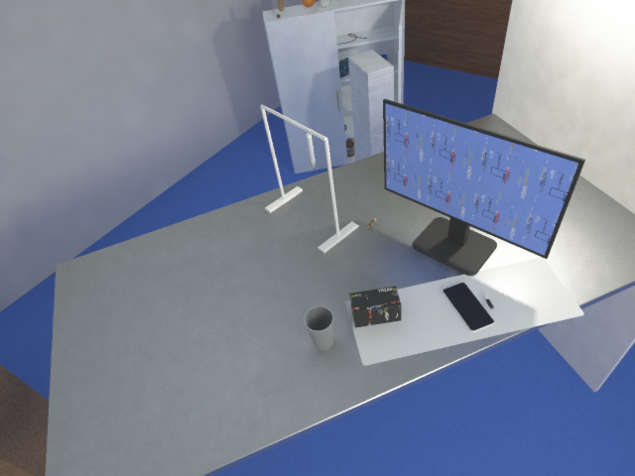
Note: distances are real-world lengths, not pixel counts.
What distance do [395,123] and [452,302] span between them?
531mm

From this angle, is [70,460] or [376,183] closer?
[70,460]

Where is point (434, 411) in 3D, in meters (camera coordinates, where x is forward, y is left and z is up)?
(1.925, -0.508, -0.754)

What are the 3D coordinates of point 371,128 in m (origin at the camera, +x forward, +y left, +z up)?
(2.339, -0.286, 0.580)

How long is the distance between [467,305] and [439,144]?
45.4cm

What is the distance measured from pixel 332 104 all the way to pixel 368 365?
6.777 feet

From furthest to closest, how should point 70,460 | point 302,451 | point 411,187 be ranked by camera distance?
point 302,451 > point 411,187 > point 70,460

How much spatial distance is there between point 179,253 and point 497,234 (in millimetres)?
1028

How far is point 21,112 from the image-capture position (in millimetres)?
2324

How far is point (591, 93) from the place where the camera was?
1.392 metres

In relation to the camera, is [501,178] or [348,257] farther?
[348,257]

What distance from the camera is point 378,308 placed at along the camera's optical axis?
1185 mm

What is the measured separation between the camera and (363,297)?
1.215 m

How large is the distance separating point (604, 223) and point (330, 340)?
3.103 feet

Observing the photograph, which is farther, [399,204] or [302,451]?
[302,451]

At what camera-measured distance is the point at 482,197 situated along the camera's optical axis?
1.197 meters

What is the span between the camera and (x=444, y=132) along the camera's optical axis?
114.7 centimetres

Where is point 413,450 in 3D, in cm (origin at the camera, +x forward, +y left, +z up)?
(182.5, -39.5, -87.9)

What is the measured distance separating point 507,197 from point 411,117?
0.329m

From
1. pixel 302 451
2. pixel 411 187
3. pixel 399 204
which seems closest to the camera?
pixel 411 187

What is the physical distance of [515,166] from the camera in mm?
1068

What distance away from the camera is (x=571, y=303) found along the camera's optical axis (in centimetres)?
120.8

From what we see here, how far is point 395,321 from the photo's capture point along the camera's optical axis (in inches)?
48.73
